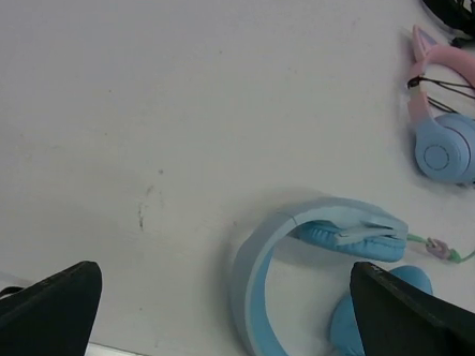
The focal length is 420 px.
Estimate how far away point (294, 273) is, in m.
0.461
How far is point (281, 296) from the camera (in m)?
0.452
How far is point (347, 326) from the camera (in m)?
0.434
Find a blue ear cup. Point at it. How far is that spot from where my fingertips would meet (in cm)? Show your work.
Where the fingertips would meet: pixel (224, 269), depth ≈ 14.9 cm
Blue ear cup: pixel (450, 150), depth ≈ 49.2 cm
Ahead = object depth - fingertip depth = 49.2 - 14.9 = 34.3 cm
Right of the fingertips ≈ 25.4 cm
Down from the fingertips ≈ -10.2 cm
Total distance = √(ahead² + right² + down²) = √(34.3² + 25.4² + (-10.2)²) = 43.9 cm
